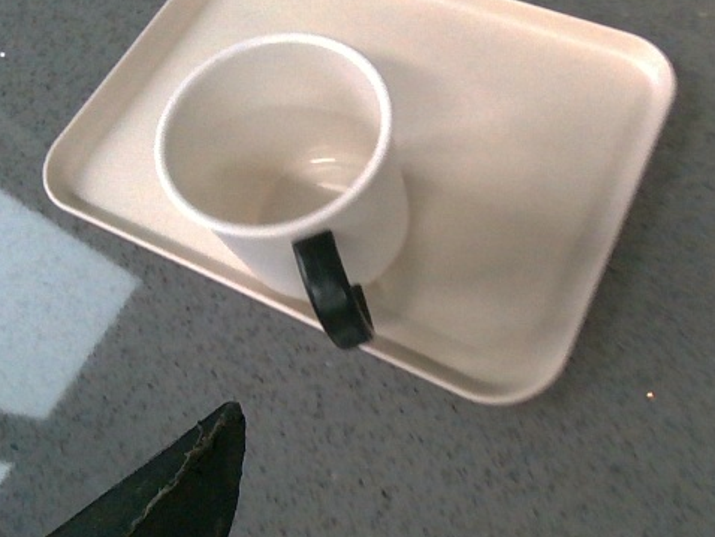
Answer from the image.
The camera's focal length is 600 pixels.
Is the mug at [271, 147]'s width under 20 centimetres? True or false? True
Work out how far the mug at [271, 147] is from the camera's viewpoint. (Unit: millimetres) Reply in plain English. In camera coordinates, the mug at [271, 147] has a depth of 301 millimetres.
